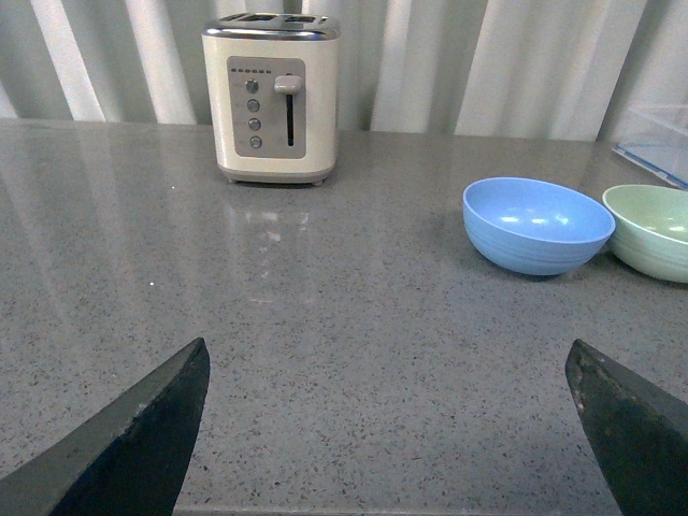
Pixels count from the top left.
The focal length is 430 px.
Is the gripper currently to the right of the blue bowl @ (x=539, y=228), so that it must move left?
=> No.
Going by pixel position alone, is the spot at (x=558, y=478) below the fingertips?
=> Yes.
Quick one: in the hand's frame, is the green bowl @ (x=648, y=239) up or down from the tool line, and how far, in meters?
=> Down 0.095 meters.
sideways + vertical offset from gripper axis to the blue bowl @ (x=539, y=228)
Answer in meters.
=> Right 0.192 meters, then down 0.118 meters.
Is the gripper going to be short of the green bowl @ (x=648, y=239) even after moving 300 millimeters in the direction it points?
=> No.
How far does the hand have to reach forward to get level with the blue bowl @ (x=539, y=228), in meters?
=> 0.320 meters.
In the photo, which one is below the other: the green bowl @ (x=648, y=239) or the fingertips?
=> The fingertips.
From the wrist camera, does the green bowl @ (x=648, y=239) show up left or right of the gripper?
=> Right.
